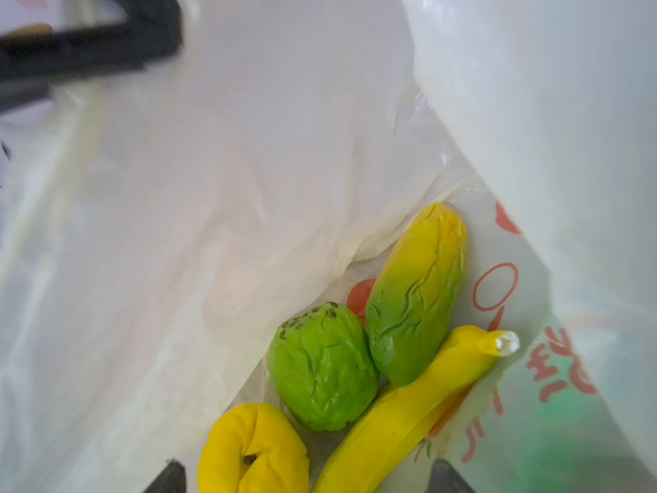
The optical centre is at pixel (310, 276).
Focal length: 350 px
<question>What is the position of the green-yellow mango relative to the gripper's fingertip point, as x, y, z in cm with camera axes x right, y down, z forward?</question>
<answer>(6.2, -4.2, 10.3)</answer>
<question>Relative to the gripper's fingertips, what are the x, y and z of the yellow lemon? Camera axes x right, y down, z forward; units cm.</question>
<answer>(-2.9, 5.0, 9.9)</answer>
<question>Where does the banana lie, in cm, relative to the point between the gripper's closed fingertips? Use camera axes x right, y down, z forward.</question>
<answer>(5.4, 3.4, 10.6)</answer>
